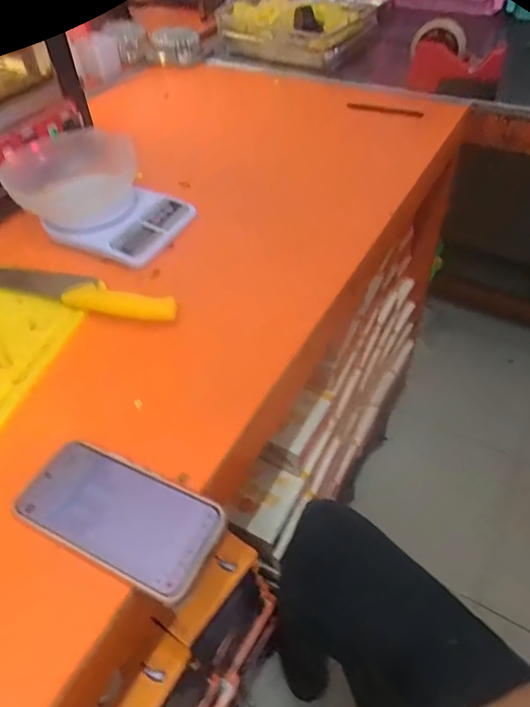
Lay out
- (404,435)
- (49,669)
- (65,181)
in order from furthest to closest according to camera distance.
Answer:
(404,435) → (65,181) → (49,669)

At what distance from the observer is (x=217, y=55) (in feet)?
3.680

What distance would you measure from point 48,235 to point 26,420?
0.954 ft

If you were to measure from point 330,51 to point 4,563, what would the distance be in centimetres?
102.6

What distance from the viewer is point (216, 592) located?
546 mm

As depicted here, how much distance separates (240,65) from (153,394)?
844mm

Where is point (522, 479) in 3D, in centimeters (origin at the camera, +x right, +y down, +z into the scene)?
(72.3, 35.5, 140.5)

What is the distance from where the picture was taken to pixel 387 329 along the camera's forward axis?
3.379ft

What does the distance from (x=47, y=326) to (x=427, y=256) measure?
2.760 ft

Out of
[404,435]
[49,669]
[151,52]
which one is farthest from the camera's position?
[404,435]

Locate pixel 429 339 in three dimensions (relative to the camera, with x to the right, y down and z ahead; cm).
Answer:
(50.8, -4.2, 154.0)

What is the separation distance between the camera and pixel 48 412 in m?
0.500

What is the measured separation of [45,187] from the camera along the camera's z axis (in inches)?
26.05

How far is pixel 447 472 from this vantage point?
1488 millimetres

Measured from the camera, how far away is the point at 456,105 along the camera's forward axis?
867mm

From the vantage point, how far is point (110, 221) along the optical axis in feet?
2.166

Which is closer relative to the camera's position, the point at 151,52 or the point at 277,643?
the point at 277,643

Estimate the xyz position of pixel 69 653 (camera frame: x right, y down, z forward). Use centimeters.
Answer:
(-17.0, 26.1, 43.5)

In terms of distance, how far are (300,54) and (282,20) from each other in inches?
3.60

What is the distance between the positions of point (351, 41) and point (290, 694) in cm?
126.4

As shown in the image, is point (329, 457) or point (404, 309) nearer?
point (329, 457)

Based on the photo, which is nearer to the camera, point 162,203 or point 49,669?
point 49,669

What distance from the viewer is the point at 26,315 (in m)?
0.565
